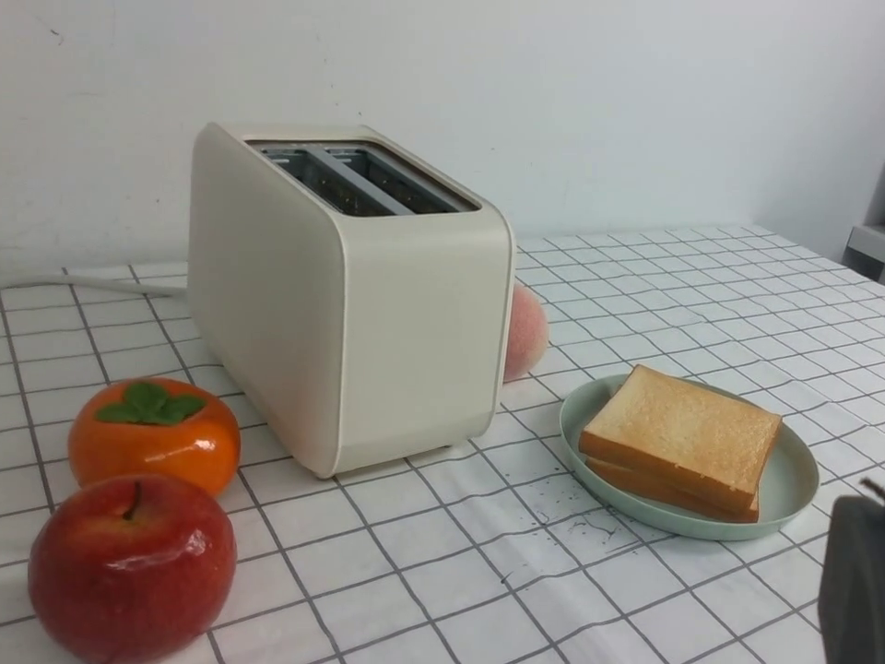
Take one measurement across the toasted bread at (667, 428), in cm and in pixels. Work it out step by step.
Actual size: about 11.0 cm
Opposite edges: (606, 404), (763, 467)
Apparent size = sqrt((763 - 606)^2 + (467 - 404)^2) = 169 px
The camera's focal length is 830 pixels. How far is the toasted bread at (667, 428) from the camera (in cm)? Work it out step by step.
Distance = focal length * actual size / apparent size = 830 * 11.0 / 169 = 54.0 cm
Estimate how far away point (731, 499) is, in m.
0.514
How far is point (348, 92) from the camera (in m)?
0.791
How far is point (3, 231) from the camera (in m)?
0.678
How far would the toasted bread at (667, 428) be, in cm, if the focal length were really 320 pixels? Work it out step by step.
Distance = focal length * actual size / apparent size = 320 * 11.0 / 169 = 20.8 cm
